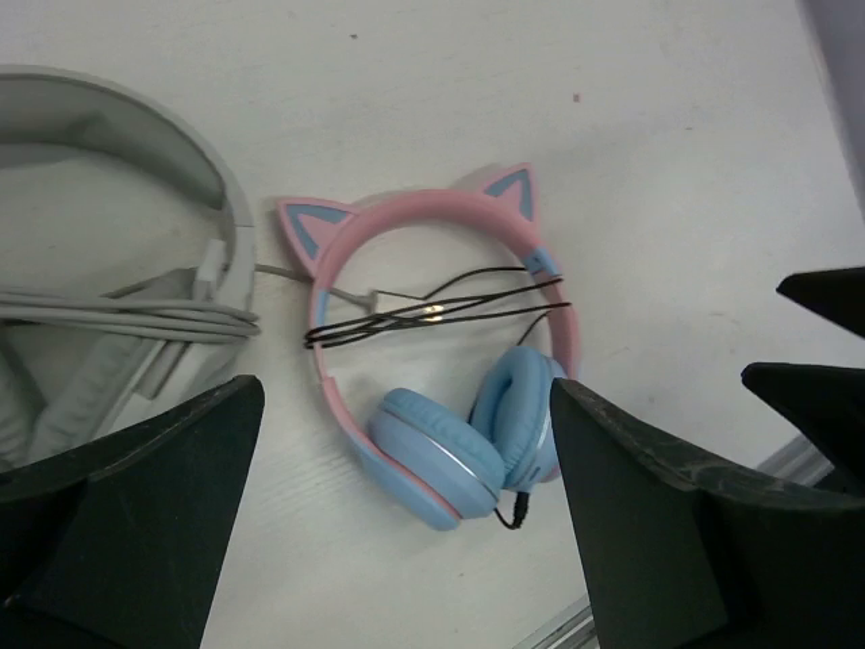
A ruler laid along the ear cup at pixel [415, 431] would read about 8.2 cm.
